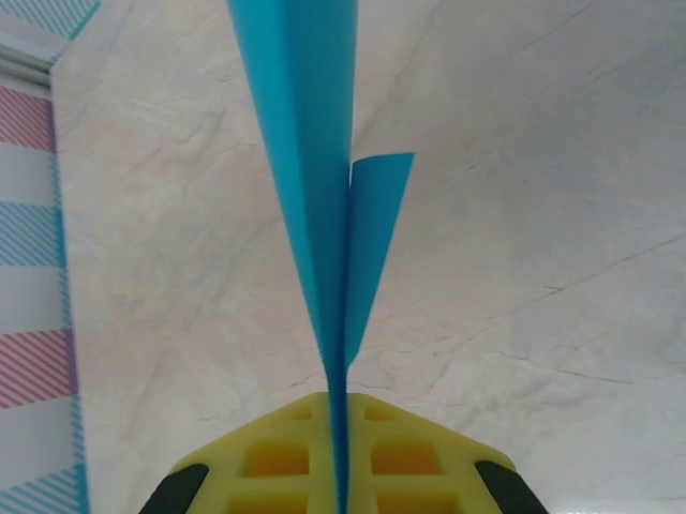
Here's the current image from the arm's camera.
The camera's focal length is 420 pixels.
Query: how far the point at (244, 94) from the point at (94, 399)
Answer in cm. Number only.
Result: 38.7
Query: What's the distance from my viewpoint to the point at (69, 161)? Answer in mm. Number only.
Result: 546
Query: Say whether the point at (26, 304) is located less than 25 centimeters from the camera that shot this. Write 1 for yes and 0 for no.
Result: 0
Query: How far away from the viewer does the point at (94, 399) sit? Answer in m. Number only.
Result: 0.483
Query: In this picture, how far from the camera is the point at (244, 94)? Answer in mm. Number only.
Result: 349
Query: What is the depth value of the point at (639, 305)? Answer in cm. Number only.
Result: 18.9
